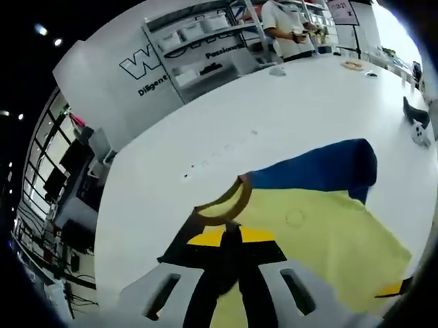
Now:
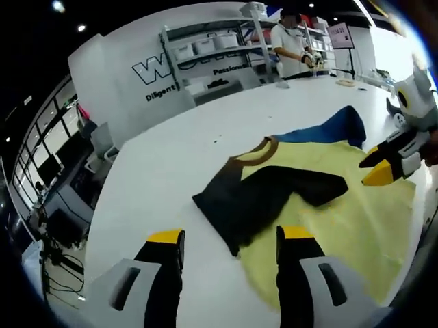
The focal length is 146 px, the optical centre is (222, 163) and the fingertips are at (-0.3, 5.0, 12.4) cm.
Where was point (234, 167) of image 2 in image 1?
[196, 224]
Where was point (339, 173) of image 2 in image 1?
[318, 250]
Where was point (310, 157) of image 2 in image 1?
[289, 217]
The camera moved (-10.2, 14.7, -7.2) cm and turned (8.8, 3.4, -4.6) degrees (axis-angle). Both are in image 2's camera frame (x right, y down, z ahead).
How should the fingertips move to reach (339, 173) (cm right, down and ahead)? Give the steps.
Match in image 1: (318, 250)
Lens distortion: too large to triangulate
Depth ≈ 21.5 cm
Right of the camera ≈ 22.9 cm
Down from the camera ≈ 2.0 cm
From the fingertips = (right, down, depth) − fingertips = (22.9, 2.0, 21.5) − (-0.3, 5.0, 12.4) = (23.2, -3.0, 9.1) cm
Between the fingers? no
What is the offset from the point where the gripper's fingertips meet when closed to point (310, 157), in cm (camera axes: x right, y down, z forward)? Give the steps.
Match in image 1: (289, 217)
Lens distortion: too large to triangulate
Depth ≈ 27.4 cm
Right of the camera ≈ 19.1 cm
Down from the camera ≈ -1.4 cm
From the fingertips = (right, down, depth) − fingertips = (19.1, -1.4, 27.4) − (-0.3, 5.0, 12.4) = (19.4, -6.4, 15.0) cm
Between the fingers? no
